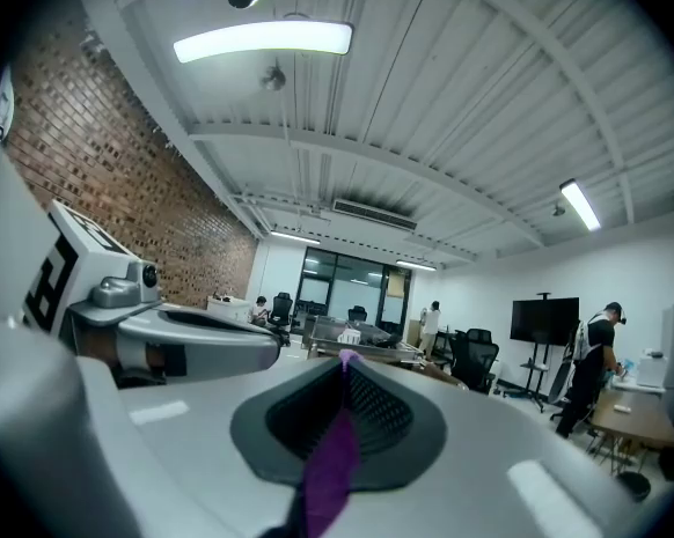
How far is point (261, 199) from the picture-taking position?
304.5 cm

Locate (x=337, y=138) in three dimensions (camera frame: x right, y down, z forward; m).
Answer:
(-0.018, -1.503, 1.690)

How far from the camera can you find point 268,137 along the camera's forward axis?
5.230 ft

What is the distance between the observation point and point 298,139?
162.3cm

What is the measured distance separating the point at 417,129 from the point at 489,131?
0.820 m

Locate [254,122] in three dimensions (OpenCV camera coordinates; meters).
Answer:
(-1.028, -1.691, 1.542)

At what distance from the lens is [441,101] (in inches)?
40.07

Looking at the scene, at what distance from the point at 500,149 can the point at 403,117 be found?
1.249 meters

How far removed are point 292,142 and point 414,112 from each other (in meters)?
1.374

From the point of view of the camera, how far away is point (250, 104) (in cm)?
130.6

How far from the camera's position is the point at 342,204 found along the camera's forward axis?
284.6 centimetres

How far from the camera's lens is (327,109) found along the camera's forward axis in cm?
136.4

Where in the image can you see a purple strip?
(327,465)

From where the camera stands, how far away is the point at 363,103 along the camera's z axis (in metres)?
1.250

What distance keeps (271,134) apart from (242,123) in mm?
474
